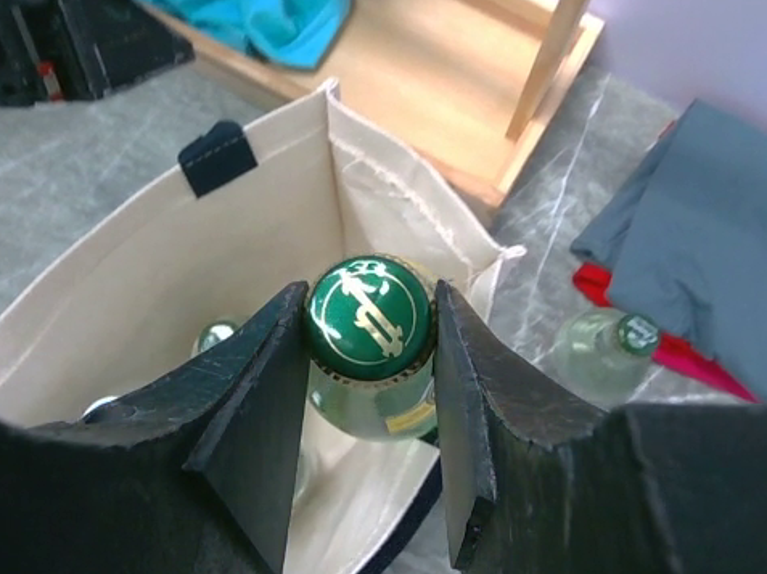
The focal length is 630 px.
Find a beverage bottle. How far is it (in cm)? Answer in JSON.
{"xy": [600, 356], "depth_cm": 41.4}
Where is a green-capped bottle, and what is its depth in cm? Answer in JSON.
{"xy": [372, 303], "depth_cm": 13.1}
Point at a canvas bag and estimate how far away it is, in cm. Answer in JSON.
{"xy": [111, 319], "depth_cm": 36.2}
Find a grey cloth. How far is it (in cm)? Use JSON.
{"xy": [754, 251], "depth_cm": 53.3}
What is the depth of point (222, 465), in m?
0.08
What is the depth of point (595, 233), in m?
0.57
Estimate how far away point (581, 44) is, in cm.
61.3
